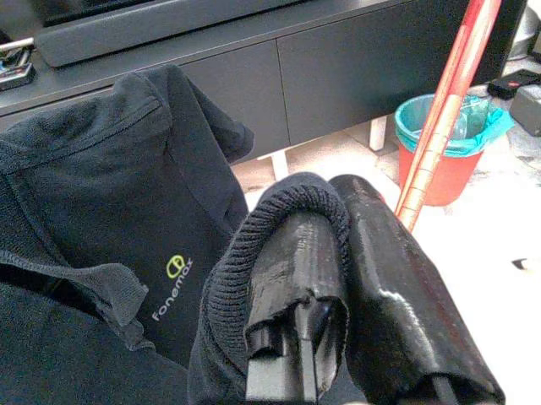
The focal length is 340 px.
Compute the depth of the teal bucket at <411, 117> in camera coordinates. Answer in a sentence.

The distance from the camera to the teal bucket at <411, 117> is 1.014 meters.

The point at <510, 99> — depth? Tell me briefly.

The scene depth at the point at <510, 99> is 1.344 meters.

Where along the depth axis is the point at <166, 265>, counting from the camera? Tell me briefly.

The depth of the point at <166, 265> is 0.323 meters.

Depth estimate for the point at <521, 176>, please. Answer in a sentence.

Along the camera's viewing axis, the point at <521, 176> is 1.081 meters out.

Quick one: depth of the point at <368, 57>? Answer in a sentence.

The image puts the point at <368, 57> at a depth of 0.918 meters.

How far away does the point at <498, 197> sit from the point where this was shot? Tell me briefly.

The point at <498, 197> sits 1.035 meters from the camera.

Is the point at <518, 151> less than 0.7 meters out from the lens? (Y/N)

N

